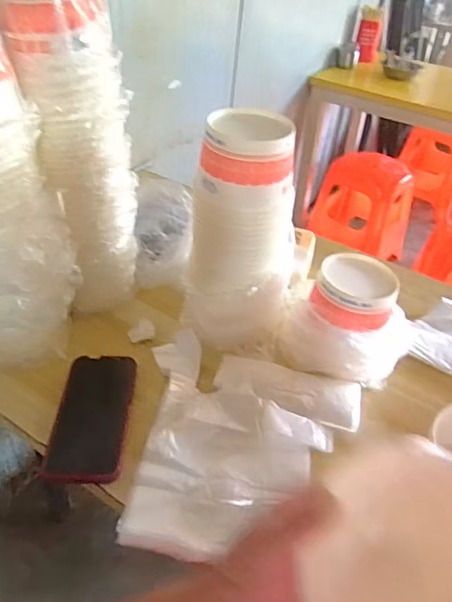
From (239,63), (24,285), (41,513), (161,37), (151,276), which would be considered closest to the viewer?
(24,285)

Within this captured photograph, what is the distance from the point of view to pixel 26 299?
1.773ft

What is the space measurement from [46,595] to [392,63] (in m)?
1.947

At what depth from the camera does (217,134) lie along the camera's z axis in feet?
1.648

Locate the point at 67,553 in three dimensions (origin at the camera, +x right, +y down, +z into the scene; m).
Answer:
(-0.346, 0.551, 1.082)

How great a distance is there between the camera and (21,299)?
53.7 centimetres

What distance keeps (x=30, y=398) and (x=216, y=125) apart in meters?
0.380

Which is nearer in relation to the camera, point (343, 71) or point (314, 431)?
point (314, 431)

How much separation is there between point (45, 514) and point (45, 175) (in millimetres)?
863

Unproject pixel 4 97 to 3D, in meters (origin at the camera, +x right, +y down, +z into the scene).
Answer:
(-0.208, -0.192, 0.444)

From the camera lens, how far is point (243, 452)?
536mm

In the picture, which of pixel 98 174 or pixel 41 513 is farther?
pixel 41 513

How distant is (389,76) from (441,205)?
803 millimetres

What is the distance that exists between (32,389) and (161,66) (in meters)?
0.759

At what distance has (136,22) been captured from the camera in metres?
0.887

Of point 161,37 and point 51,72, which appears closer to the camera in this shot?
point 51,72

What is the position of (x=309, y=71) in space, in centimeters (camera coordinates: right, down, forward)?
(29.3, -80.9, 165.9)

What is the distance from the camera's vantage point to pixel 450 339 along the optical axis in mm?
684

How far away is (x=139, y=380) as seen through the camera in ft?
1.995

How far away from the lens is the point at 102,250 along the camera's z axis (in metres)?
0.637

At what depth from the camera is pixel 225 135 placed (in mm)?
502

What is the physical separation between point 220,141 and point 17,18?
227 mm

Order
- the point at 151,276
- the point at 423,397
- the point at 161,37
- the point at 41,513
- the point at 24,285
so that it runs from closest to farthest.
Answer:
the point at 24,285
the point at 423,397
the point at 151,276
the point at 161,37
the point at 41,513
